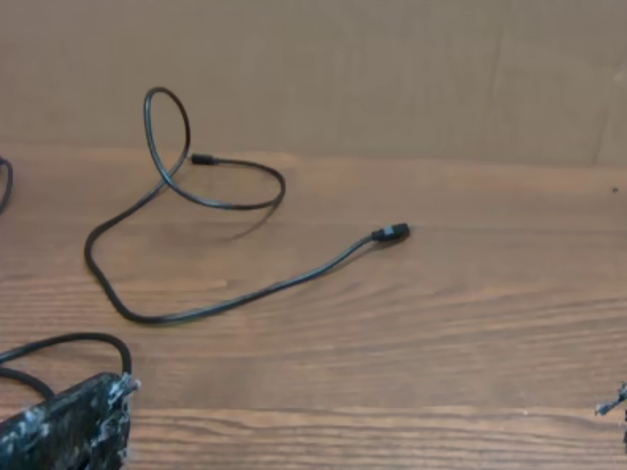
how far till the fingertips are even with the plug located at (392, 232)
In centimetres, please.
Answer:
Roughly 33.2 cm
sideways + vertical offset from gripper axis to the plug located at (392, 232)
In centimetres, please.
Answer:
Right by 0.6 cm and down by 13.4 cm
